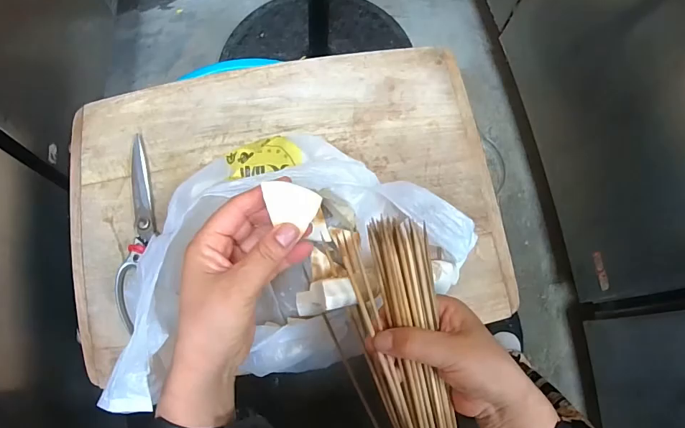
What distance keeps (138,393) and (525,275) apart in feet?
2.541

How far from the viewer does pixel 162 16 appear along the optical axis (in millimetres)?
939

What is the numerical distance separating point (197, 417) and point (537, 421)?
23.4 cm

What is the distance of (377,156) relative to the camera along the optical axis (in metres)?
0.482

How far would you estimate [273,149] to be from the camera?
401 millimetres

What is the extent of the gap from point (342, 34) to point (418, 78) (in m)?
0.471

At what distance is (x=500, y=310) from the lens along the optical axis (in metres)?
0.447

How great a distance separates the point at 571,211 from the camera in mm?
689

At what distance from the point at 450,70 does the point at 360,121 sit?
5.32 inches

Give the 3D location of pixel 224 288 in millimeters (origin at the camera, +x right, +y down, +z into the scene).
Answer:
(-74, 46, 266)

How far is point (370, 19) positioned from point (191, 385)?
863mm

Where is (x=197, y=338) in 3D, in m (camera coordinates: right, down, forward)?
(-0.093, 0.078, 0.262)

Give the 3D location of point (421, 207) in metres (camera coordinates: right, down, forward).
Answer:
(0.072, -0.006, 0.404)

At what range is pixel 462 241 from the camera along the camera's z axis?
16.14 inches

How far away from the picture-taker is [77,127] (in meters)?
0.473

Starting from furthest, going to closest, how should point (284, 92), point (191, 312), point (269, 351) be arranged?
point (284, 92), point (269, 351), point (191, 312)

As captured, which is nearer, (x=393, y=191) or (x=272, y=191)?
(x=272, y=191)

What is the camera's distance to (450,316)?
297 millimetres

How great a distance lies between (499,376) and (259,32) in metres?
0.848

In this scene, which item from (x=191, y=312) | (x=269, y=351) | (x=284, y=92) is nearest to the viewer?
(x=191, y=312)

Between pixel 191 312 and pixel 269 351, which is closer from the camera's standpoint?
pixel 191 312

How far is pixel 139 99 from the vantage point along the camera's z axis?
1.591ft
